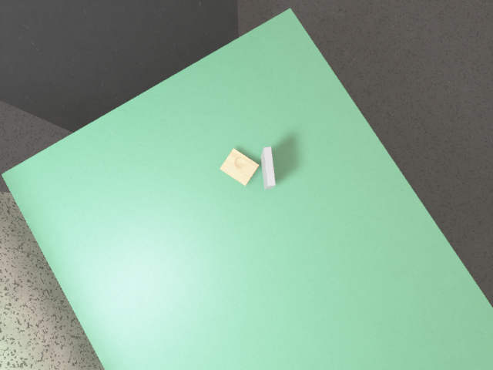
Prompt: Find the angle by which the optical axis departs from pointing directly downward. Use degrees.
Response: 5

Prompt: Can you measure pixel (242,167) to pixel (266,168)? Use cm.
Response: 8.9

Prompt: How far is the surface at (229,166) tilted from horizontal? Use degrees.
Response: 0

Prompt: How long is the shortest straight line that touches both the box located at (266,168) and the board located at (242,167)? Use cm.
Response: 0.6

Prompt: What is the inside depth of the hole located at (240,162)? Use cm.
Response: 0.6

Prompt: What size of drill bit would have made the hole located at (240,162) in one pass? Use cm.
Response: 2.3

